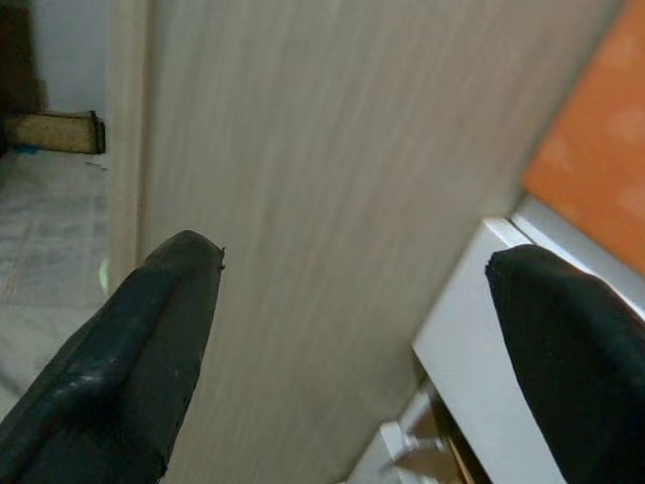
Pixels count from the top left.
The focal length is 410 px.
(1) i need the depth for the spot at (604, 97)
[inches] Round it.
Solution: 9 in.
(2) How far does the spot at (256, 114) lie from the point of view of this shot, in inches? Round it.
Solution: 8 in.
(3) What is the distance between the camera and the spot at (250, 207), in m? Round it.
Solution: 0.24 m.
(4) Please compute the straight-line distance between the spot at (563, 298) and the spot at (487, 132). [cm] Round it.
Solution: 21 cm.
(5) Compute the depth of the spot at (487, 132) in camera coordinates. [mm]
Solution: 253 mm.
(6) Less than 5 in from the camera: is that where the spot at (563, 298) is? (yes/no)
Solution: Yes.
